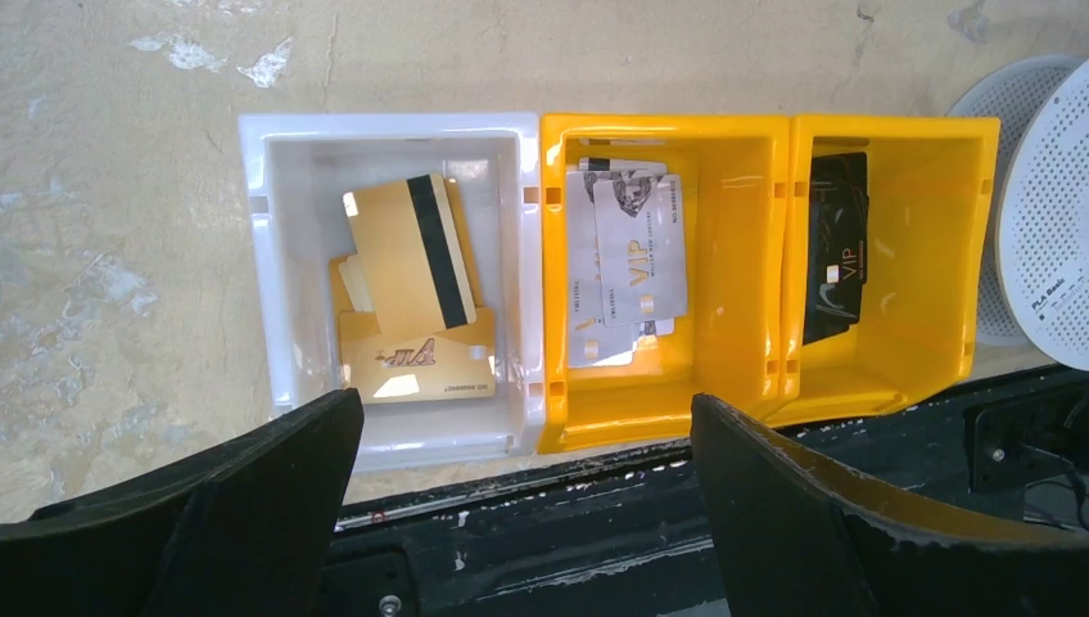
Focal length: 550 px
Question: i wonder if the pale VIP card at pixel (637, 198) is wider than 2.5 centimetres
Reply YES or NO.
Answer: YES

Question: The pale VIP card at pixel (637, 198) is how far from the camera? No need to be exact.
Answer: 32 centimetres

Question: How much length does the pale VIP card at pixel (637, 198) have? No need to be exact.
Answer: 9 centimetres

